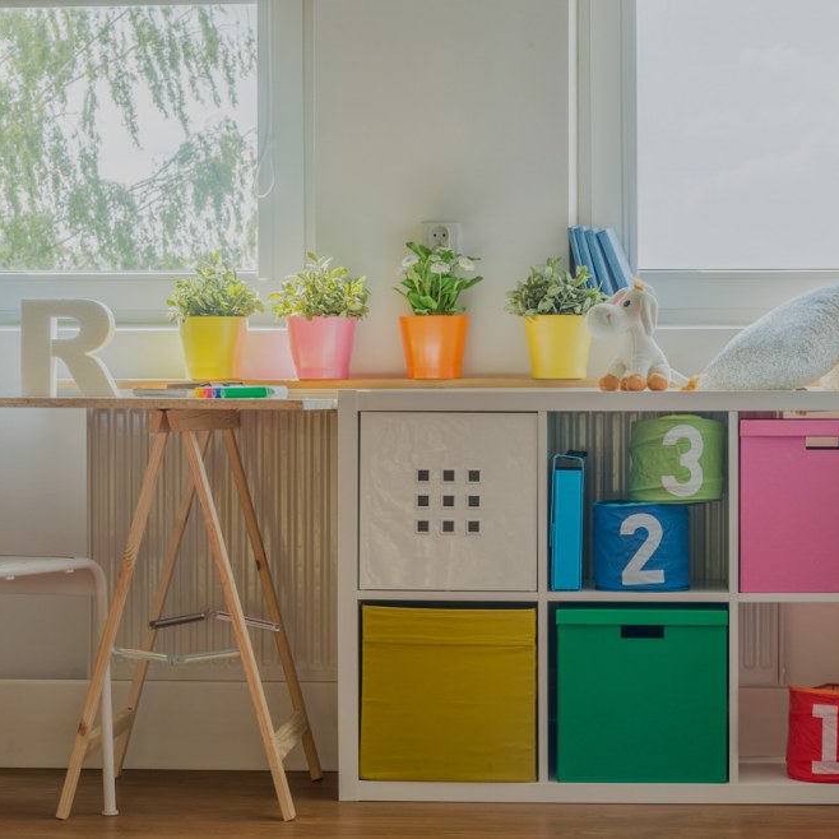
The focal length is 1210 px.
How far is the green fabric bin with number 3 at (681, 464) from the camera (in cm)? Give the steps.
Edge pixels: (628, 459), (724, 459)
Real size ≈ 18.0 cm
Size in pixels = 724 - 628 = 96 px
Depth = focal length × real size / size in pixels = 1210 × 18.0 / 96 = 226.9 cm
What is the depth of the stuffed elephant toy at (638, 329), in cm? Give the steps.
Edge pixels: (633, 280), (684, 389)
Real size ≈ 23.2 cm
Size in pixels = √((684 - 633)² + (389 - 280)²) = 120 px
Depth = focal length × real size / size in pixels = 1210 × 23.2 / 120 = 233.9 cm
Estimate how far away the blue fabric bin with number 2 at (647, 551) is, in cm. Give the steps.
Edge pixels: (592, 546), (690, 546)
Real size ≈ 18.5 cm
Size in pixels = 690 - 592 = 98 px
Depth = focal length × real size / size in pixels = 1210 × 18.5 / 98 = 228.4 cm
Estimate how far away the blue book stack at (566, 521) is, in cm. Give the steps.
Edge pixels: (567, 452), (566, 591)
Real size ≈ 25.9 cm
Size in pixels = √((567 - 566)² + (591 - 452)²) = 139 px
Depth = focal length × real size / size in pixels = 1210 × 25.9 / 139 = 225.5 cm
